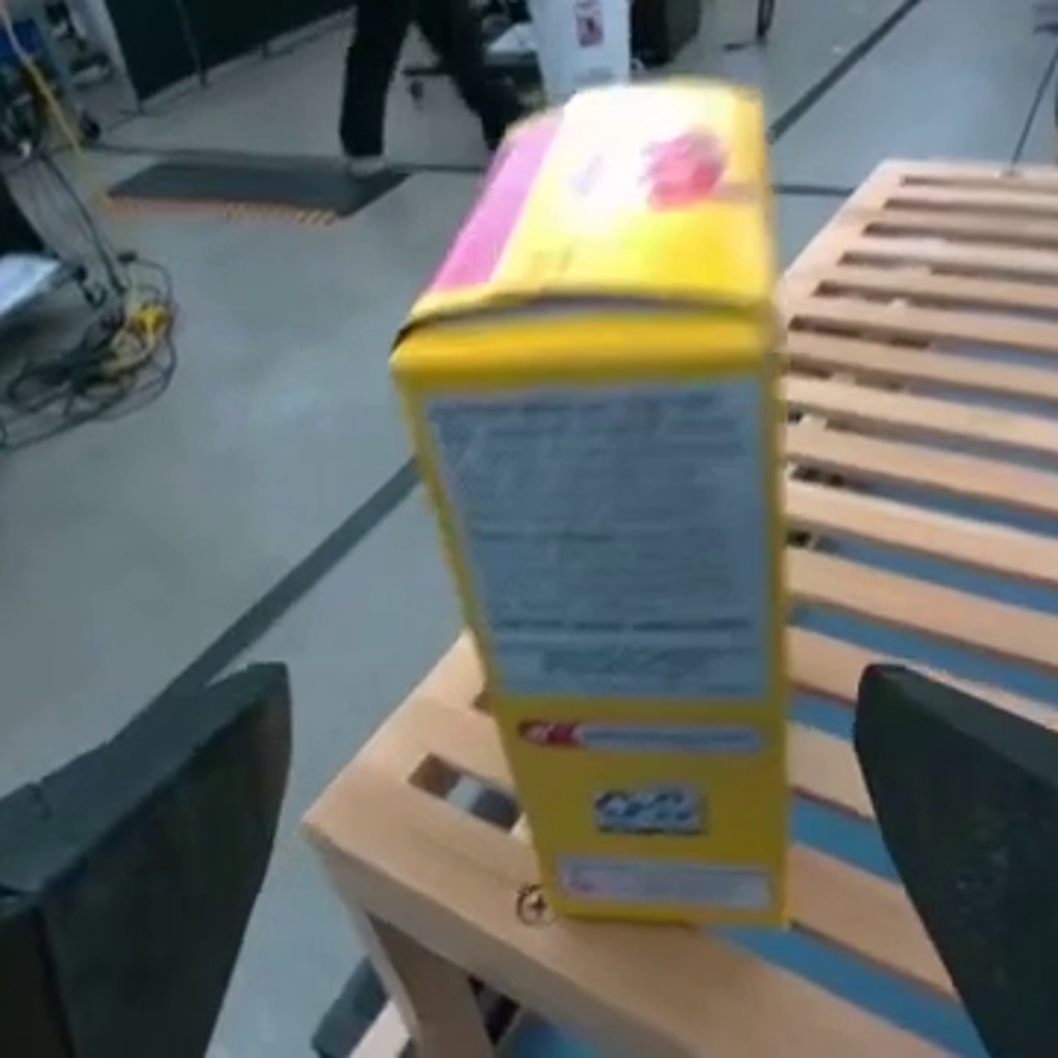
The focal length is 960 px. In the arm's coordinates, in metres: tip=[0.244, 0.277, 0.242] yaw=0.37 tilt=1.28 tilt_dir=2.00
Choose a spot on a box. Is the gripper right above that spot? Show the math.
Box: at (615, 501)
Going straight down, the gripper lands at: (651, 1045)
Gap right in the picture ≈ 0.007 m (as if seen from straight overhead; perspective puts the point's pixel left of the landing spot)
Gap up in the picture ≈ 0.016 m
Picture right, in the arm's axes = (cos(yaw), sin(yaw)) = (cos(0.37), sin(0.37)) = (0.932, 0.362)
Picture up, in the arm's axes = (-sin(yaw), cos(yaw)) = (-0.362, 0.932)
Move = gap right × picture right + gap up × picture up = 0.007 × (0.932, 0.362) + 0.016 × (-0.362, 0.932) = (0.001, 0.017) m
Target = tip + move = (0.244, 0.277) + (0.001, 0.017) = (0.245, 0.294) m
Length of the move = √(0.001² + 0.017²) = 0.017 m
Lined up (within 0.02 m)? 0.017 < 0.02, so yes
